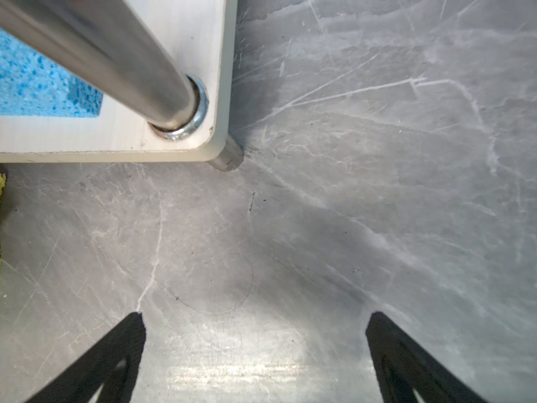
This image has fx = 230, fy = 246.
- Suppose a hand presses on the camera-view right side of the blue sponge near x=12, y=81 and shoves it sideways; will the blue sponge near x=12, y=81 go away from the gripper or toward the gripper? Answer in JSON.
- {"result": "away from the gripper"}
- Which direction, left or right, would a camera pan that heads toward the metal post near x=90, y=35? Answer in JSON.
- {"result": "left"}
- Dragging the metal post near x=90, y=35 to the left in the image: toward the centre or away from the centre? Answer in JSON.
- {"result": "away from the centre"}
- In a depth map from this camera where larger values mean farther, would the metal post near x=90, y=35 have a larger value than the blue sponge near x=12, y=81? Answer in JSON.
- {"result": "no"}
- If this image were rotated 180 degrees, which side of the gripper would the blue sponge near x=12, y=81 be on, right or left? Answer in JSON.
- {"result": "right"}
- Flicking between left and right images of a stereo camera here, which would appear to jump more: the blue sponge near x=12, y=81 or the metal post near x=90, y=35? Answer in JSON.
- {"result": "the metal post"}
